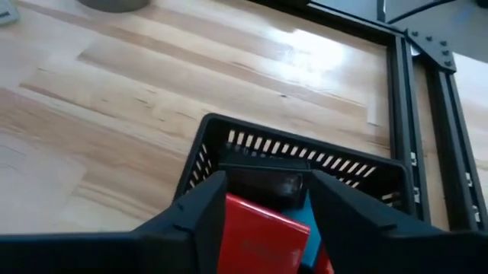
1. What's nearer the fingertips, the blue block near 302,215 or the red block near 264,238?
the red block
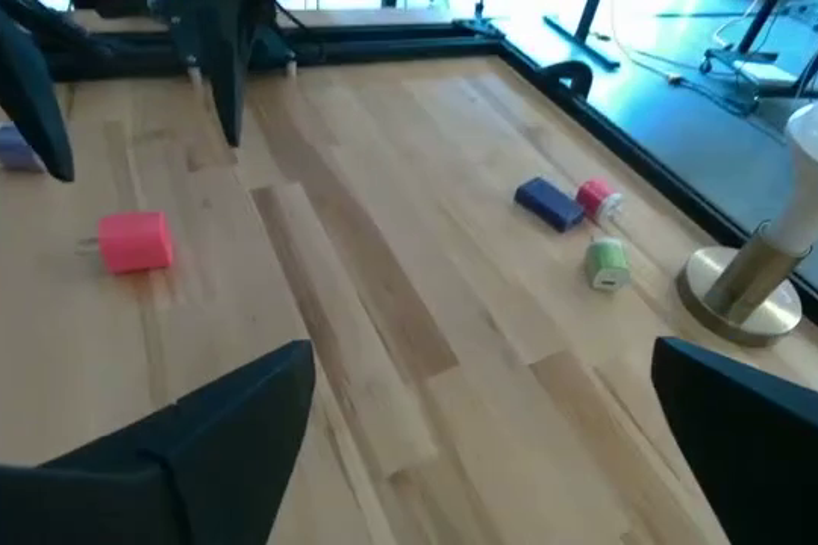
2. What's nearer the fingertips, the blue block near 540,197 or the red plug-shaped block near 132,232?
the red plug-shaped block
